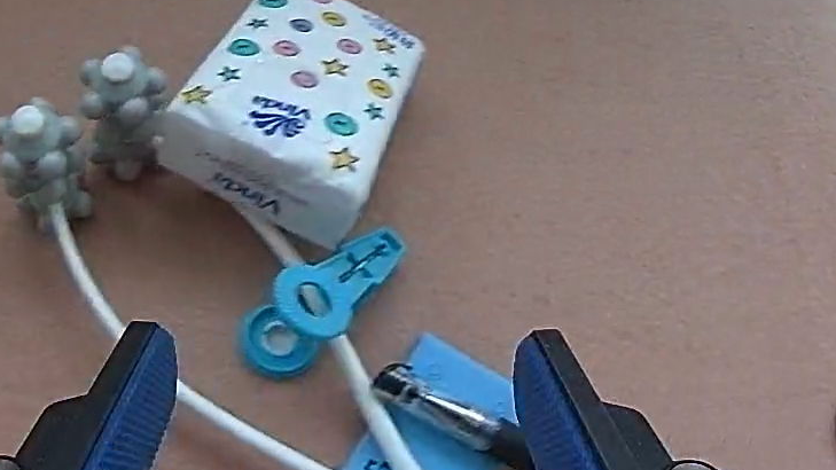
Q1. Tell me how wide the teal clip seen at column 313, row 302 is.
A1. 22 millimeters

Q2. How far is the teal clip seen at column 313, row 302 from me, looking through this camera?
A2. 179 millimeters

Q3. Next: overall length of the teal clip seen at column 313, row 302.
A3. 47 millimeters

